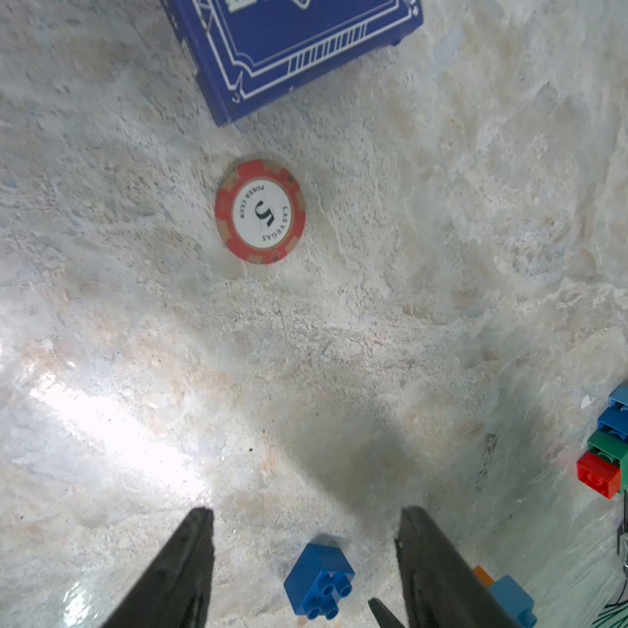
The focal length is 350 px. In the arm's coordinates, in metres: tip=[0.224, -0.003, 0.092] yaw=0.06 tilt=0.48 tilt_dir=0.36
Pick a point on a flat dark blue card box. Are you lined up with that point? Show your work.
Flat dark blue card box: pixel (298, 43)
Going straight down, the gripper lands at: (225, 379)
Gap right in the picture ≈ 0.030 m
Gap up in the picture ≈ 0.123 m
Picture right, in the arm's axes = (cos(yaw), sin(yaw)) = (cos(0.06), sin(0.06)) = (0.998, 0.060)
Picture up, in the arm's axes = (-sin(yaw), cos(yaw)) = (-0.060, 0.998)
Move = gap right * picture right + gap up * picture up = 0.030 * (0.998, 0.060) + 0.123 * (-0.060, 0.998) = (0.023, 0.125) m
Target = tip + move = (0.224, -0.003) + (0.023, 0.125) = (0.247, 0.122) m
Distance to move = sqrt(0.023^2 + 0.125^2) = 0.127 m
Lined up (within 0.02 m)? 0.127 >= 0.02, so no
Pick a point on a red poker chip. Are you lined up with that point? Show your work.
Red poker chip: pixel (260, 210)
Going straight down, the gripper lands at: (225, 379)
Gap right in the picture ≈ 0.020 m
Gap up in the picture ≈ 0.071 m
Picture right, in the arm's axes = (cos(yaw), sin(yaw)) = (cos(0.06), sin(0.06)) = (0.998, 0.060)
Picture up, in the arm's axes = (-sin(yaw), cos(yaw)) = (-0.060, 0.998)
Move = gap right * picture right + gap up * picture up = 0.020 * (0.998, 0.060) + 0.071 * (-0.060, 0.998) = (0.016, 0.072) m
Target = tip + move = (0.224, -0.003) + (0.016, 0.072) = (0.240, 0.069) m
Distance to move = sqrt(0.016^2 + 0.072^2) = 0.074 m
Lined up (within 0.02 m)? 0.074 >= 0.02, so no
